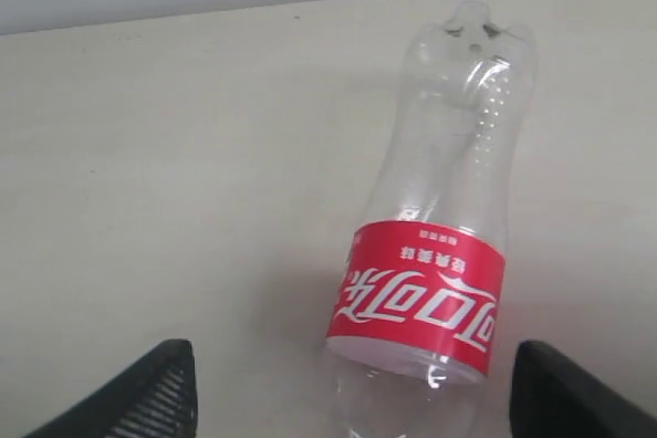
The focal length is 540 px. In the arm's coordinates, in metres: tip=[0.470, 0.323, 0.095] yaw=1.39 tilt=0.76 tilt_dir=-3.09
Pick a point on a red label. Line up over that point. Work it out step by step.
Red label: pixel (421, 285)
Spot straight below the gripper: (411, 414)
Offset right in the image ≈ 0.010 m
Offset up in the image ≈ 0.039 m
Image right, in the arm's axes = (cos(yaw), sin(yaw)) = (cos(1.39), sin(1.39)) = (0.180, 0.984)
Image up, in the arm's axes = (-sin(yaw), cos(yaw)) = (-0.984, 0.180)
Move = offset right × image right + offset up × image up = 0.010 × (0.180, 0.984) + 0.039 × (-0.984, 0.180) = (-0.037, 0.017) m
Target = tip + move = (0.470, 0.323) + (-0.037, 0.017) = (0.433, 0.340) m
Length of the move = √((-0.037)² + 0.017²) = 0.041 m
Lined up to begin with (within 0.02 m)? 0.041 ≥ 0.02, so no
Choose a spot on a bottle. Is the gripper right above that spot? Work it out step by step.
Bottle: pixel (412, 326)
Spot straight below the gripper: (411, 414)
Offset right in the image ≈ 0.007 m
Offset up in the image ≈ 0.026 m
Image right, in the arm's axes = (cos(yaw), sin(yaw)) = (cos(1.39), sin(1.39)) = (0.180, 0.984)
Image up, in the arm's axes = (-sin(yaw), cos(yaw)) = (-0.984, 0.180)
Move = offset right × image right + offset up × image up = 0.007 × (0.180, 0.984) + 0.026 × (-0.984, 0.180) = (-0.024, 0.012) m
Target = tip + move = (0.470, 0.323) + (-0.024, 0.012) = (0.446, 0.335) m
Length of the move = √((-0.024)² + 0.012²) = 0.027 m
Lined up (within 0.02 m)? 0.027 ≥ 0.02, so no
